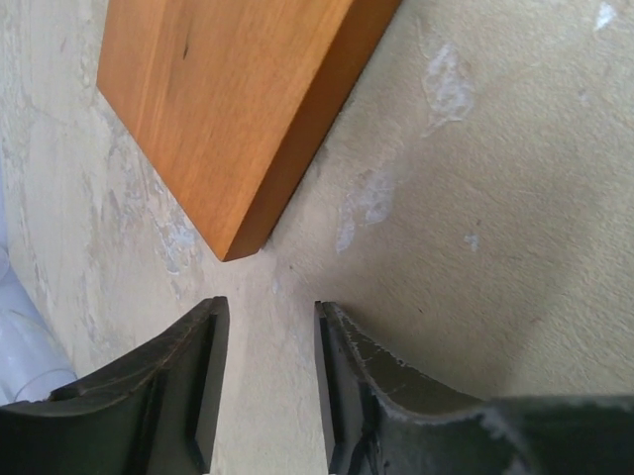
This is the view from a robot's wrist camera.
<question>Is it the surface at <253, 334> or the surface at <10, 237> that's farther from the camera?</question>
<answer>The surface at <10, 237> is more distant.</answer>
<question>Depth of the surface at <160, 42> from the viewer?</question>
<answer>It's roughly 0.158 m from the lens.</answer>
<question>Between the surface at <146, 250> and the surface at <294, 251>, which is nearer the lens?</question>
<answer>The surface at <294, 251> is closest.</answer>
<question>The surface at <294, 251> and the surface at <160, 42>: distance?</question>
<answer>Roughly 0.094 m.</answer>
<question>Is the surface at <490, 209> at less than 0.3 m from the camera? Yes or no?</question>
<answer>Yes.</answer>
<question>Estimate depth: the surface at <296, 290>.</question>
<answer>About 0.164 m from the camera.</answer>
<question>Tell me the distance between the surface at <253, 334> and the surface at <10, 237>.</question>
<answer>That's roughly 0.423 m.</answer>
